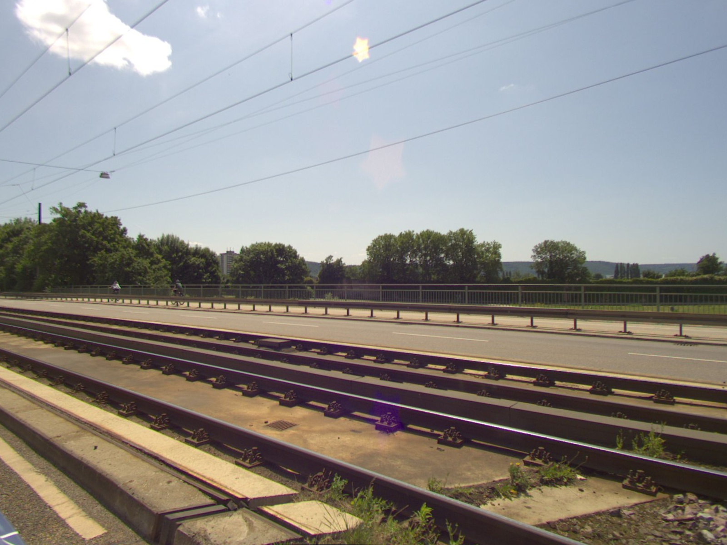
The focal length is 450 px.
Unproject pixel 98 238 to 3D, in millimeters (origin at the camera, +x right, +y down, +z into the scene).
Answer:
(-32763, -4119, 53836)

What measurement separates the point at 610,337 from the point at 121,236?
5839cm

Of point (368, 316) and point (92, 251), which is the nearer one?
point (368, 316)

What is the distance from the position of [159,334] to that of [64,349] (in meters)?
3.38

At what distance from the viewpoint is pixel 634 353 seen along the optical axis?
37.8 ft

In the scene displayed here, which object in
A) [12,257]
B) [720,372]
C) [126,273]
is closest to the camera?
[720,372]

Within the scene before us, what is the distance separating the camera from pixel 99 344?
10.3 m

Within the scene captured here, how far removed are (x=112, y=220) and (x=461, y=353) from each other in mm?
60439

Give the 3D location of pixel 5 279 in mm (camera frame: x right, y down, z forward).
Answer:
(-58575, 1214, 70238)

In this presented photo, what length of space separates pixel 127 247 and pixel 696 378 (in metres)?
60.0

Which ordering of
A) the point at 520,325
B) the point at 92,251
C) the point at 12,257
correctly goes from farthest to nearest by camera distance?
the point at 12,257 → the point at 92,251 → the point at 520,325

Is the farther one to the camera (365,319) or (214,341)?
(365,319)

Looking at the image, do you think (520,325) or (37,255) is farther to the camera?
(37,255)

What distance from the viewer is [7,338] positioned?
40.6 ft

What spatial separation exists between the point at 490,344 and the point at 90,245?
175 feet

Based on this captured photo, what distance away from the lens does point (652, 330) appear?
52.4 feet

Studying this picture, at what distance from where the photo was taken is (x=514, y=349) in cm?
1184

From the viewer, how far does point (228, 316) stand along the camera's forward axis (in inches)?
955

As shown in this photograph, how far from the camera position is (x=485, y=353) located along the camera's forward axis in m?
10.4

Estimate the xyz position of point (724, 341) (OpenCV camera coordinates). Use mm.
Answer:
(10031, 1876, 13426)

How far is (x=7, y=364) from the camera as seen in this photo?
7.73 metres

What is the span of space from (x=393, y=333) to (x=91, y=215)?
55.1m

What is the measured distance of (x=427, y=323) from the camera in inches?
713
